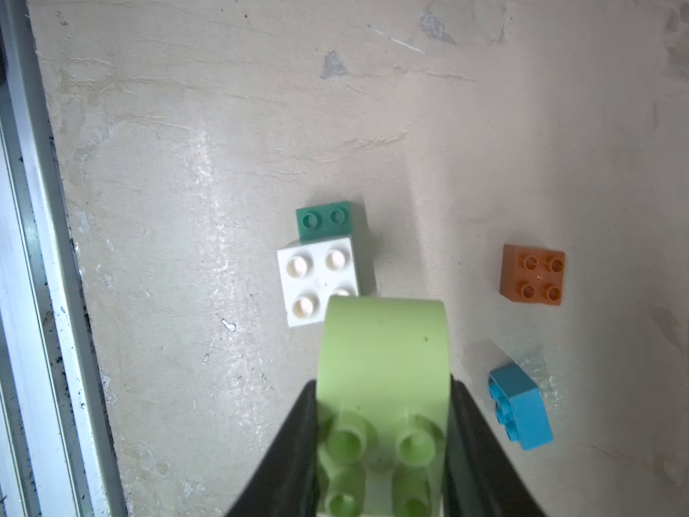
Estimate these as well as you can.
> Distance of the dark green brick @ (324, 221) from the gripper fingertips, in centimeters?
12.4
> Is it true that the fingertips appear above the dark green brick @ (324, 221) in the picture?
no
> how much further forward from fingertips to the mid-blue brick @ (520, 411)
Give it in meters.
0.071
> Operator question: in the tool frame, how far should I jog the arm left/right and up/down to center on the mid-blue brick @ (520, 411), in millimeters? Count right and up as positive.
(79, -99)
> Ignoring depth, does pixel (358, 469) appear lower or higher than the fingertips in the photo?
lower
